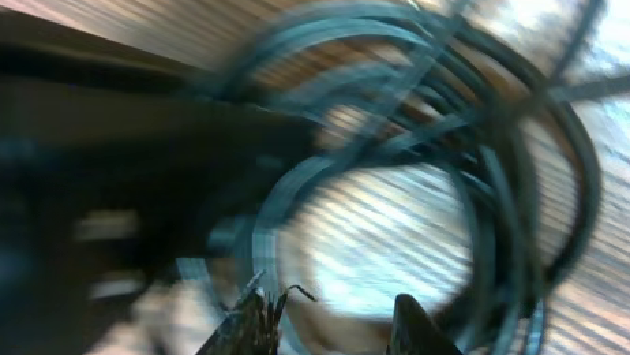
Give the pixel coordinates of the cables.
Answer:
(453,88)

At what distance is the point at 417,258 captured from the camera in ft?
0.425

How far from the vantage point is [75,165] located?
74mm

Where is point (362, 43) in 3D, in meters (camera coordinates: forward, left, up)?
(0.127, -0.014, 0.039)

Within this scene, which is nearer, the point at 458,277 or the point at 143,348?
the point at 458,277

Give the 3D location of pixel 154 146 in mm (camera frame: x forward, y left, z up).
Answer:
(86, 31, 6)

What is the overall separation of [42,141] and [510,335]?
118mm

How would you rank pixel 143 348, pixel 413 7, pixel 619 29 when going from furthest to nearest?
pixel 143 348
pixel 413 7
pixel 619 29

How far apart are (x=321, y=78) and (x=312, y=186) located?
0.110 feet

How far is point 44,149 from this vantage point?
69 mm

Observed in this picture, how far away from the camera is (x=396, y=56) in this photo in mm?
123

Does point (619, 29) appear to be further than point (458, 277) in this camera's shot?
No

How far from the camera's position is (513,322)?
11.9 centimetres

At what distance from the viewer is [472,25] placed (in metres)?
0.115

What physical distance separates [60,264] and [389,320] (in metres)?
0.091

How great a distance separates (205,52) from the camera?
0.153m

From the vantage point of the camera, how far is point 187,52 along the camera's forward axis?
156 millimetres

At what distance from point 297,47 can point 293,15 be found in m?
0.013
